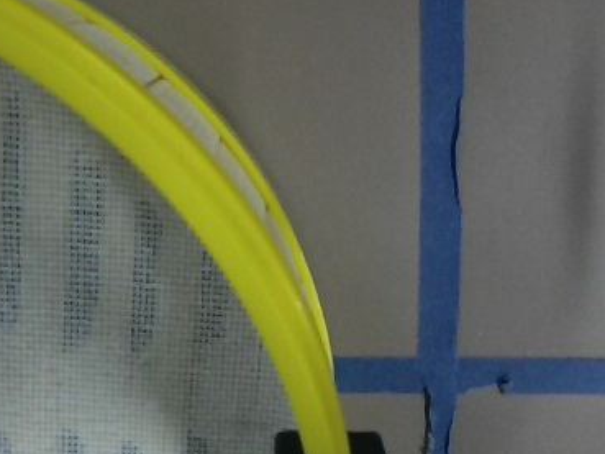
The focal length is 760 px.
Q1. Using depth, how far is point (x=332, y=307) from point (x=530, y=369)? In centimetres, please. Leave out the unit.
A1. 5.2

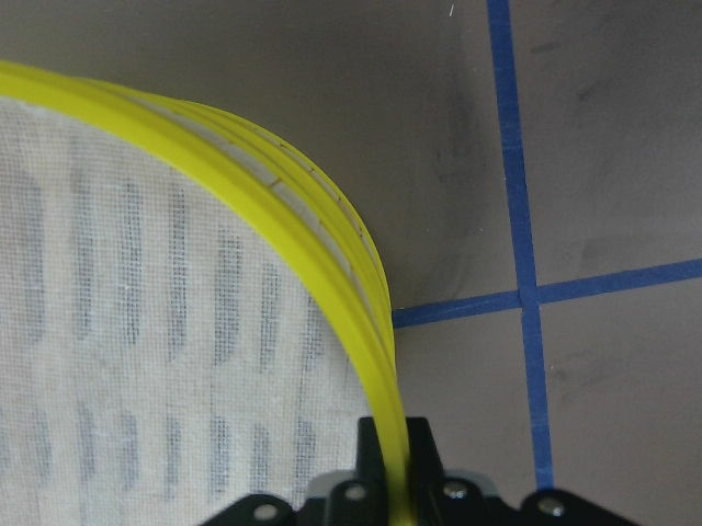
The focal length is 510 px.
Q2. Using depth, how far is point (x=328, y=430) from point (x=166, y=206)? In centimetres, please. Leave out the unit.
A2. 8.4

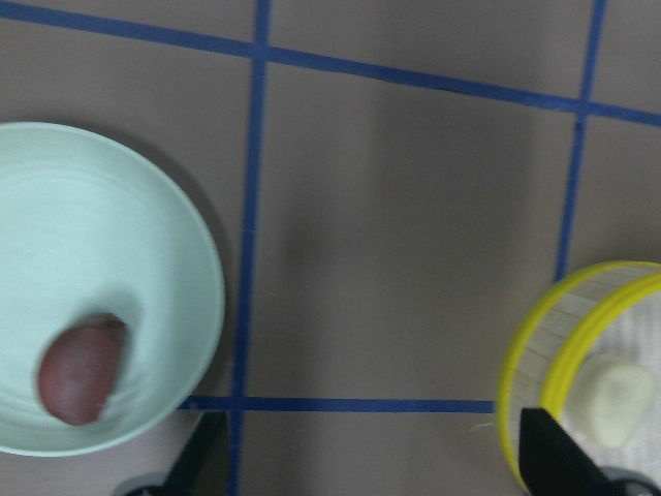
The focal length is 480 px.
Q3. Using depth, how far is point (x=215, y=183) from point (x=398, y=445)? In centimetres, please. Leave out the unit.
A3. 23.7

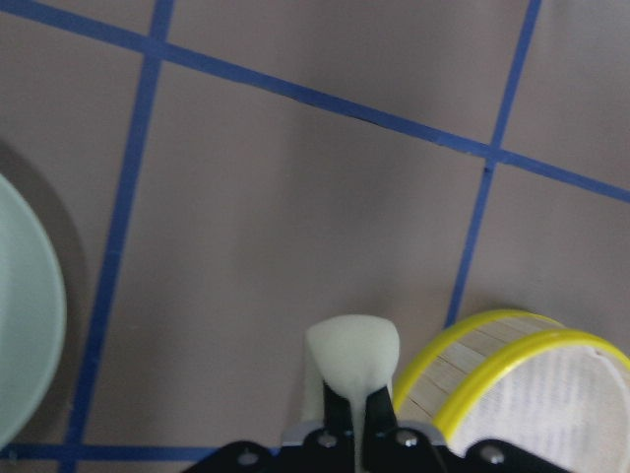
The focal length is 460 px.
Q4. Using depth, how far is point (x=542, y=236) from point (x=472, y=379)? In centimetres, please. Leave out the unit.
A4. 15.0

